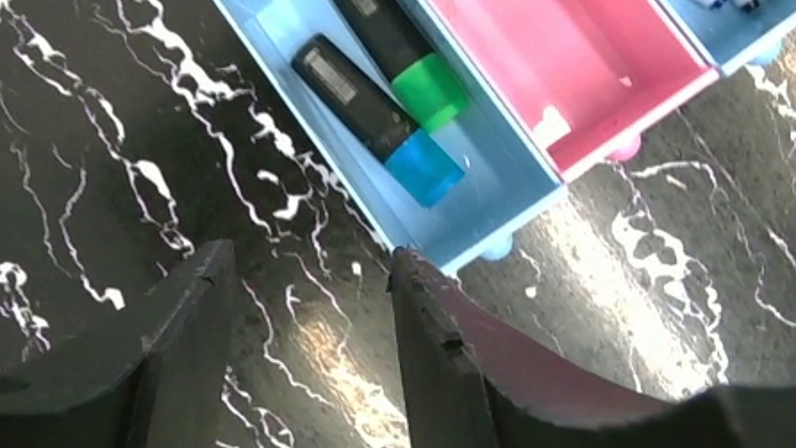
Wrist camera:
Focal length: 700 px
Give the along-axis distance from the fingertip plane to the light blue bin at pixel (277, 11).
approx. 22.3 centimeters

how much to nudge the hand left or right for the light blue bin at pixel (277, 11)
left: 2.4 centimeters

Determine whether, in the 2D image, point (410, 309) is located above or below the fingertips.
below

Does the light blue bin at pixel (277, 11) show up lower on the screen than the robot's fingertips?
no

